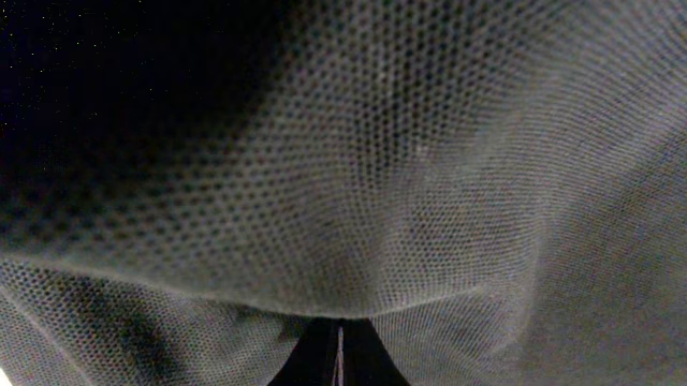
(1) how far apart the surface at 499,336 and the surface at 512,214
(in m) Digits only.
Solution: 0.041
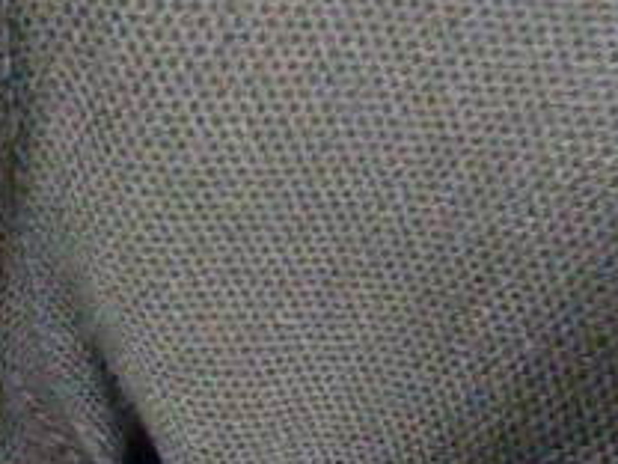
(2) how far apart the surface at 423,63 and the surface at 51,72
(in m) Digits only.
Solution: 0.024
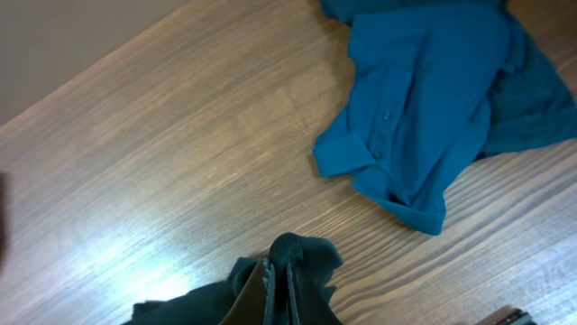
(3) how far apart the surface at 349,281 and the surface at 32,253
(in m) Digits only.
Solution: 0.553
